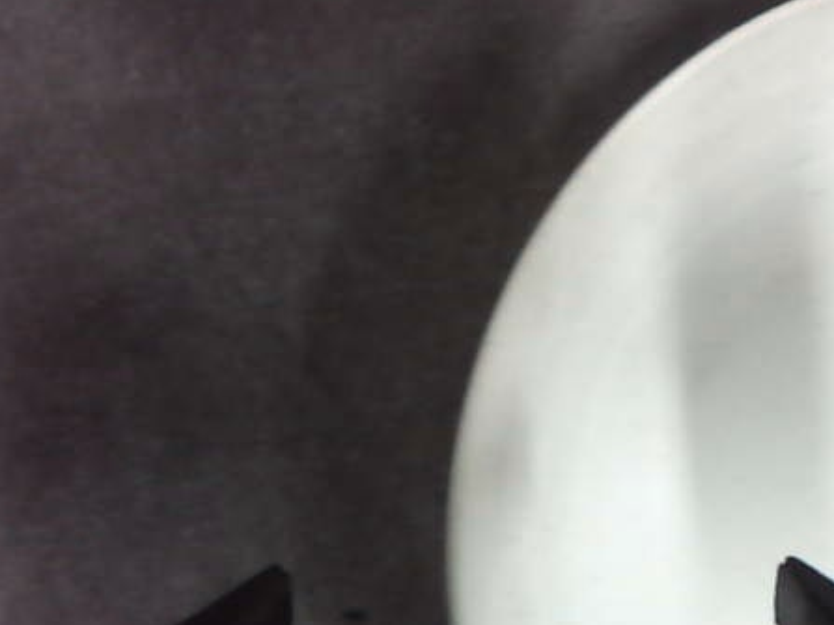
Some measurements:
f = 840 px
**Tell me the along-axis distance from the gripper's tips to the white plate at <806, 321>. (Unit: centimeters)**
5.9 centimetres.

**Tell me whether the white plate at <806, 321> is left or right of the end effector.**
Right.

